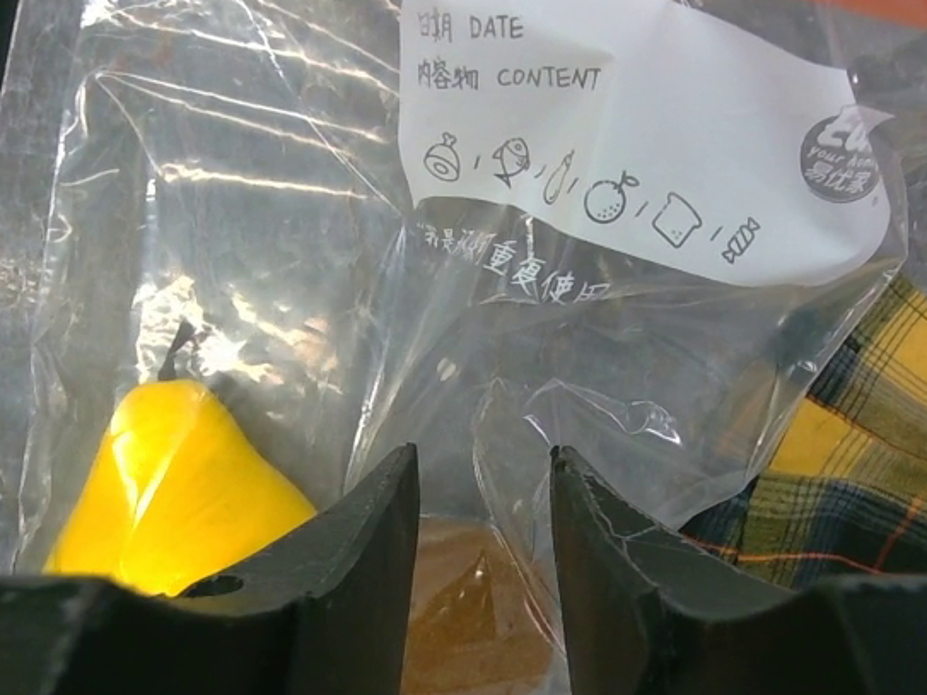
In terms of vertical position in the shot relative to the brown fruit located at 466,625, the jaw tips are further up.
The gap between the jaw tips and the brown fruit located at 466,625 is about 7.3 centimetres.
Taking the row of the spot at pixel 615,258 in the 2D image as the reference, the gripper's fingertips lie below it.
